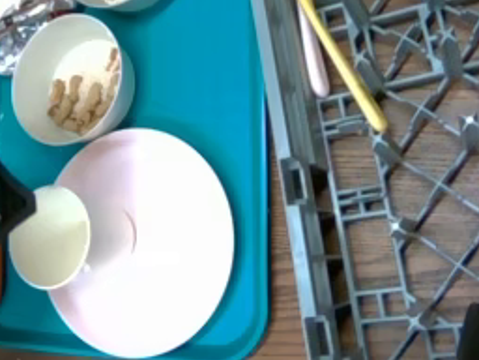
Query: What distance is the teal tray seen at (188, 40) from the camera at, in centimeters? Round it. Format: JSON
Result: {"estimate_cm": 55}
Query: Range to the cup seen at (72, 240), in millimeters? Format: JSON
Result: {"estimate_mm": 456}
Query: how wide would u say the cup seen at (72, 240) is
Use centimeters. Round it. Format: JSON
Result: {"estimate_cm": 7}
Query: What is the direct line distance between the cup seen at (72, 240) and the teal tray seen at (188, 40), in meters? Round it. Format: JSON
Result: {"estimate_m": 0.20}
